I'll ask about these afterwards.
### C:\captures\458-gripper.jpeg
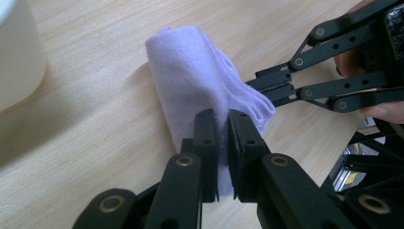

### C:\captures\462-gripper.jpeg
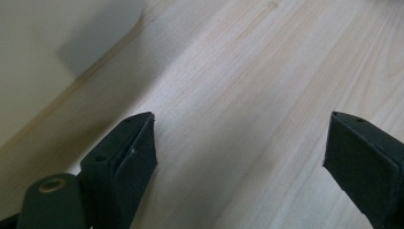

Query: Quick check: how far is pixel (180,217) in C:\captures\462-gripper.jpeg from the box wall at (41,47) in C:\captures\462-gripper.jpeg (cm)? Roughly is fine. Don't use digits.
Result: Eight centimetres.
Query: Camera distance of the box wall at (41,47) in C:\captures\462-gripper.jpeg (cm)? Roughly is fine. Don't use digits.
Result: Seven centimetres.
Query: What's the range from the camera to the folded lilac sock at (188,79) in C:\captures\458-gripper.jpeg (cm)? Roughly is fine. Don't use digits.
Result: Nine centimetres.
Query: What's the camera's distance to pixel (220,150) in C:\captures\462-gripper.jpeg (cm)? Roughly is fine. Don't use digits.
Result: Twelve centimetres.
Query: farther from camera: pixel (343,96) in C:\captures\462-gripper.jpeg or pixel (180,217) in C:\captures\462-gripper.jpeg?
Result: Pixel (343,96) in C:\captures\462-gripper.jpeg.
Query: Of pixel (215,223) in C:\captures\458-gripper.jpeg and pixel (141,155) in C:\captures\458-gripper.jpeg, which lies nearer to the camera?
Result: Pixel (141,155) in C:\captures\458-gripper.jpeg.
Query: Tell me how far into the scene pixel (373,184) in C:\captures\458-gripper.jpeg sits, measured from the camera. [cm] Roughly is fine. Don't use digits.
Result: One hundred three centimetres.
